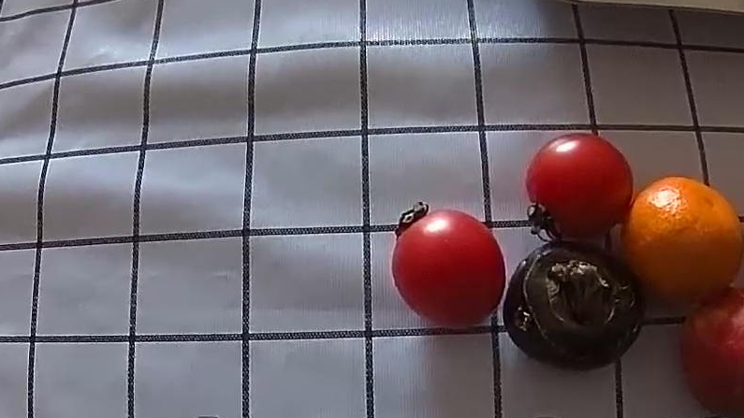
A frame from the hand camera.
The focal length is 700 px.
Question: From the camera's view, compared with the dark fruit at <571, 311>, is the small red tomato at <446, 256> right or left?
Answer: left

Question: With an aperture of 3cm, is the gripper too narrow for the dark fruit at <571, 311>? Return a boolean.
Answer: True

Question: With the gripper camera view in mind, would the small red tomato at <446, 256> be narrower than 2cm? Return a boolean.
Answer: False

